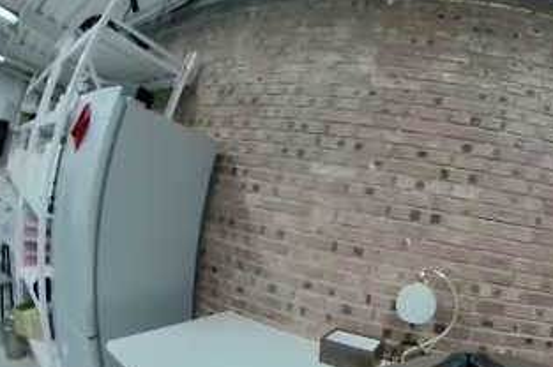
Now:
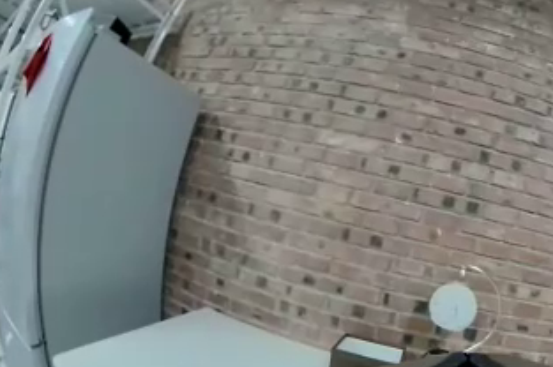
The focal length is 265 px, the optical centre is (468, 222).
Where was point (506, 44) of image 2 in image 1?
[461, 71]
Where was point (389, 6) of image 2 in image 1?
[361, 49]
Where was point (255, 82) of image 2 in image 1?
[259, 126]
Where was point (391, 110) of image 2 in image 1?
[365, 141]
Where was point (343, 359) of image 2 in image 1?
[331, 347]
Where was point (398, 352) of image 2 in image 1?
[376, 342]
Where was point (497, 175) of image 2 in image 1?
[456, 189]
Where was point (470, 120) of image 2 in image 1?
[431, 143]
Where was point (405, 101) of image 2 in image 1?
[376, 133]
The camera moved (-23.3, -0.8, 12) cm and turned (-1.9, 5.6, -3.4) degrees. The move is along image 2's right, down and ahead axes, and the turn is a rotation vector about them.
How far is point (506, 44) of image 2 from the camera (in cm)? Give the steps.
Same point in image 1: (461, 71)
Lens distortion: too large to triangulate
Depth ≈ 90.6 cm
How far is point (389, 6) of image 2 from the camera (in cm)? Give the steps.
Same point in image 1: (361, 49)
Lens distortion: too large to triangulate
Depth ≈ 85.8 cm
